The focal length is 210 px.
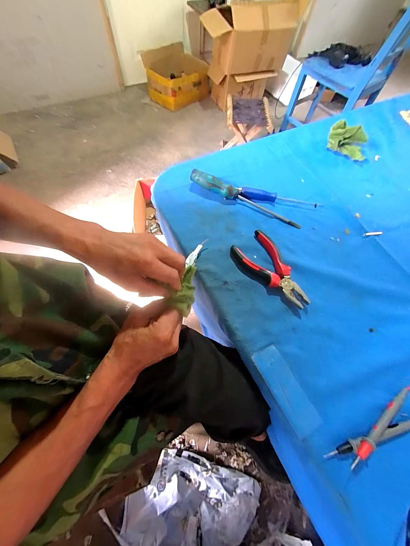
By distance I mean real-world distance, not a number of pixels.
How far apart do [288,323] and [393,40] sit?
1.639m

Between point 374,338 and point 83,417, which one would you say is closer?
point 83,417

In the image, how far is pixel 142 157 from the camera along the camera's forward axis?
57.79 inches

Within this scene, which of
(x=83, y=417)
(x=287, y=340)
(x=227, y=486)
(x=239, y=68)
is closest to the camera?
(x=83, y=417)

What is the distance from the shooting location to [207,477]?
70.5 centimetres

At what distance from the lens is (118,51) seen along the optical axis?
1.632m

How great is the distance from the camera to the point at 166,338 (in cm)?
28.3

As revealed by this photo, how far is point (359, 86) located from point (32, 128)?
2.158 m

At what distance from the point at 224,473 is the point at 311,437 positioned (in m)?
0.662

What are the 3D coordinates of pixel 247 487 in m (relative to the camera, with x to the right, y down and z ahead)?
(0.147, 0.740, 0.712)

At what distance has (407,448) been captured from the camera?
27.4 cm

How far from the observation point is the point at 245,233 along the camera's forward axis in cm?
41.2

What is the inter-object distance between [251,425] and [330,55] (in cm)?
200.5

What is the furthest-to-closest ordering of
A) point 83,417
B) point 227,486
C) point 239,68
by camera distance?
point 239,68, point 227,486, point 83,417

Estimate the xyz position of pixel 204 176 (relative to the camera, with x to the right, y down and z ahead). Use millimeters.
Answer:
(-1, -204, 438)

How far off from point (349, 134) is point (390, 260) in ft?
1.160

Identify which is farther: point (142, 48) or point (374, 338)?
point (142, 48)

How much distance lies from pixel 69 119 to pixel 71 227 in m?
1.876

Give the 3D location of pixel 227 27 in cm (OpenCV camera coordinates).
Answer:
(14.0, -151.8, 127.7)

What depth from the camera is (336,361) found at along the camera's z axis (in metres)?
0.315

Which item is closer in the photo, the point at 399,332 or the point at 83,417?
the point at 83,417

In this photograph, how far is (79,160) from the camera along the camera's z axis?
1398 mm

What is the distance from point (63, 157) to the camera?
1.442 meters
